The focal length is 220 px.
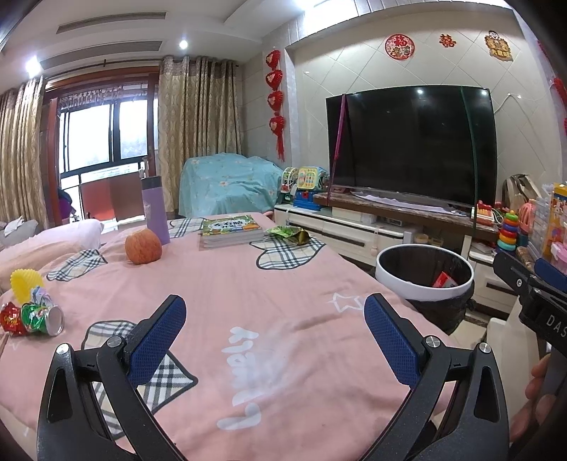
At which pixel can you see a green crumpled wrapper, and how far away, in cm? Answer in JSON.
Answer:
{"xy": [292, 234], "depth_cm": 53.0}

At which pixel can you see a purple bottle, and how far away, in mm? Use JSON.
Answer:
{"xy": [155, 211], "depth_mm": 536}

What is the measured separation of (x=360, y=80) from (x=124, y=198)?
3808 mm

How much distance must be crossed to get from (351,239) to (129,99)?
3908 mm

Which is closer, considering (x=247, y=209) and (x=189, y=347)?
(x=189, y=347)

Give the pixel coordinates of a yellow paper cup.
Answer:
(25, 285)

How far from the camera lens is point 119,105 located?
266.5 centimetres

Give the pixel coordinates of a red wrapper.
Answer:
(10, 319)

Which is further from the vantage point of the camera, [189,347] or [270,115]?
[270,115]

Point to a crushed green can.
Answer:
(44,317)

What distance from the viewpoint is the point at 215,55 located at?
2.057 meters

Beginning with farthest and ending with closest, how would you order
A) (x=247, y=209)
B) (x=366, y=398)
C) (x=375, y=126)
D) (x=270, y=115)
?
(x=270, y=115) > (x=247, y=209) > (x=375, y=126) > (x=366, y=398)

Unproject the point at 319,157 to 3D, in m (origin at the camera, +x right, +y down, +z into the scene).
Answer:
(0.417, -0.686, 1.871)

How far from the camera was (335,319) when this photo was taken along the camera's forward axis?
10.35 inches

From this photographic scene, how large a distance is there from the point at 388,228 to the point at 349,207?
289mm

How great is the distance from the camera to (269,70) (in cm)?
190.4

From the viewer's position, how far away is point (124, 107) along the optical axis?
2738mm

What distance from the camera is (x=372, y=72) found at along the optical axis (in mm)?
1220

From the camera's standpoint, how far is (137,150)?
3169mm

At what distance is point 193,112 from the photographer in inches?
87.03

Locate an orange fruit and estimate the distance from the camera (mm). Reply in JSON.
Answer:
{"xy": [143, 246], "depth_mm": 440}

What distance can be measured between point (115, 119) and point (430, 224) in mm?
4475

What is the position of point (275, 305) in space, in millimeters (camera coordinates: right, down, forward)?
(4, 105, 305)
